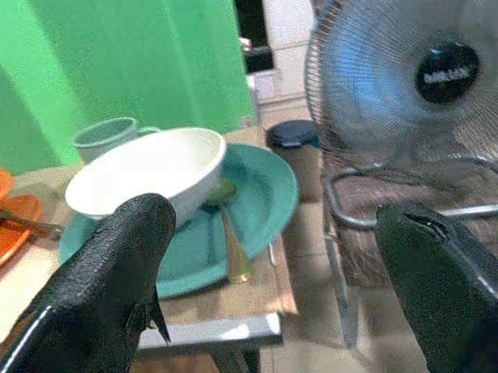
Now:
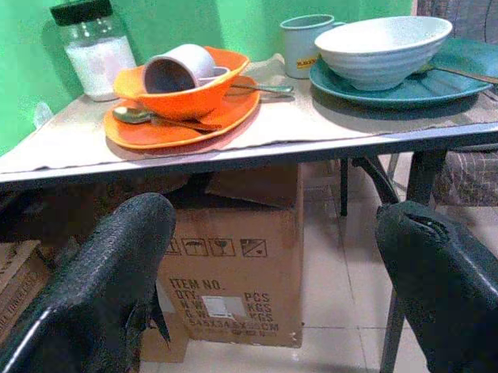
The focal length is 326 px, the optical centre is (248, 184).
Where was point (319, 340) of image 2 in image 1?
out of view
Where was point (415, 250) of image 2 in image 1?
on the gripper
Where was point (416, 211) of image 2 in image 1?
on the gripper
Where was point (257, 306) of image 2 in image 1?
out of view
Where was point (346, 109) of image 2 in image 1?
hidden
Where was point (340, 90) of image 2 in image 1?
hidden
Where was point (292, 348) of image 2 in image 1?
out of view
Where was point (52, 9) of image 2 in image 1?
out of view
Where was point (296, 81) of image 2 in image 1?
hidden
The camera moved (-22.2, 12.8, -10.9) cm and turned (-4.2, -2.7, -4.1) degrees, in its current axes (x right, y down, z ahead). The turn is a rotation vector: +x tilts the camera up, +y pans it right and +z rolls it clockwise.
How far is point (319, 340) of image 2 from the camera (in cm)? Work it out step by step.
Same point in image 1: out of view, so can't triangulate
Depth by eye ≈ 84.3 cm
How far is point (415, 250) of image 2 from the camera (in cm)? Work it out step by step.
Same point in image 1: it moves with the camera, so can't triangulate
Depth by eye ≈ 7.9 cm
